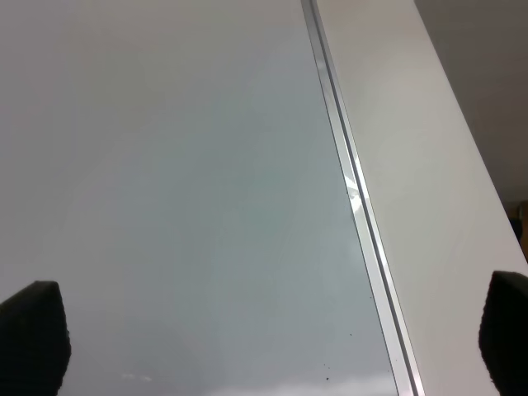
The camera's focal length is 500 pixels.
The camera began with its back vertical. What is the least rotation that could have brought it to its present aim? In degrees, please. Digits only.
54

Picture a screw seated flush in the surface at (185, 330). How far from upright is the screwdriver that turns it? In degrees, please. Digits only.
0

